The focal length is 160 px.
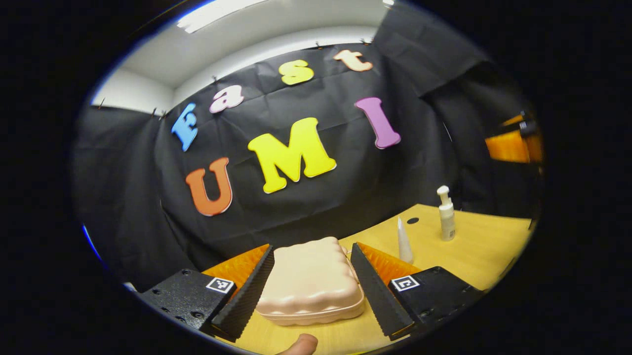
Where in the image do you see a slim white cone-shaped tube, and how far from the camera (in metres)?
(404,242), 0.293 metres

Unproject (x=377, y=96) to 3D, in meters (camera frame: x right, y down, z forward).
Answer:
(0.329, -0.494, 0.662)

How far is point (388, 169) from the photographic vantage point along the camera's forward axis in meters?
0.647

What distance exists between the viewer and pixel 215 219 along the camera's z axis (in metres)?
0.639

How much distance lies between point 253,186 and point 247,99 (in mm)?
537

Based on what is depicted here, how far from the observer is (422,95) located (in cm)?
58.0

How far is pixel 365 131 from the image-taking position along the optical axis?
25.81 inches

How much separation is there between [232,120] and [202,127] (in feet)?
0.732

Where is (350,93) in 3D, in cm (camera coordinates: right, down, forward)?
(18.4, -50.1, 67.9)

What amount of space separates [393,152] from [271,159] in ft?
1.819

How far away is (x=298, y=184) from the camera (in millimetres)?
647

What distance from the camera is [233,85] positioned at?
2.291ft

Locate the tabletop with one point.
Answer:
[474, 251]

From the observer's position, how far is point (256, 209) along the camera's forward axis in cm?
64.7

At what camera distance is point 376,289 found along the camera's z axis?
6.4 centimetres

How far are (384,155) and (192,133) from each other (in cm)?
106.3

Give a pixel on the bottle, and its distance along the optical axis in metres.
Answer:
(446, 214), 0.285 metres
